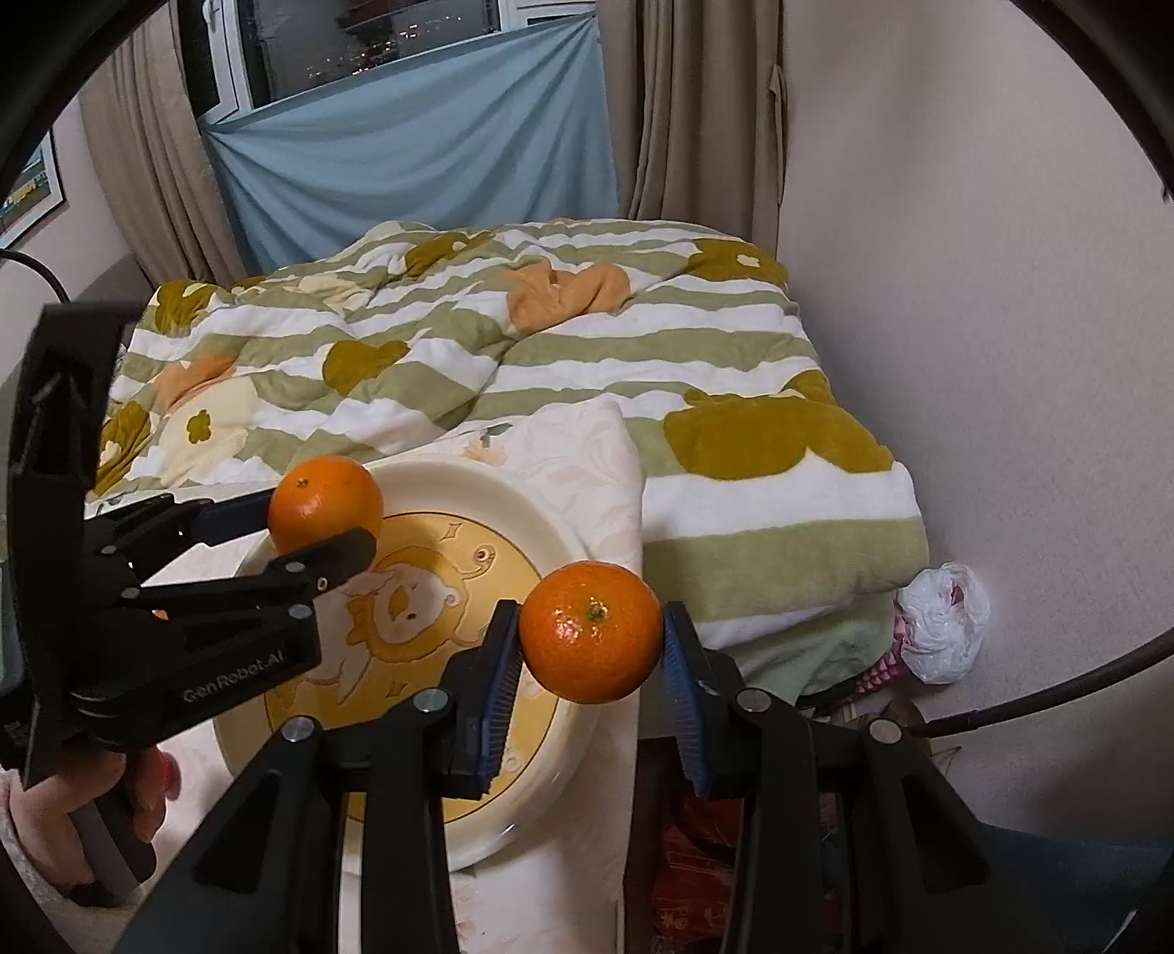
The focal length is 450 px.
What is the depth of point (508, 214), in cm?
118.4
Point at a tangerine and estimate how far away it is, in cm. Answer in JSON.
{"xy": [588, 624], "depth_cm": 9.9}
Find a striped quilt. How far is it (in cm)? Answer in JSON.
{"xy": [776, 511], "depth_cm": 35.5}
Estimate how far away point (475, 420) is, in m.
0.561
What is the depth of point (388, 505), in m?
0.234
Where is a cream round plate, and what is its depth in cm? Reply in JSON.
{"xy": [467, 541], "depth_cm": 22.5}
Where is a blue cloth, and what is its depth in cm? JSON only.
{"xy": [491, 130], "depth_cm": 95.5}
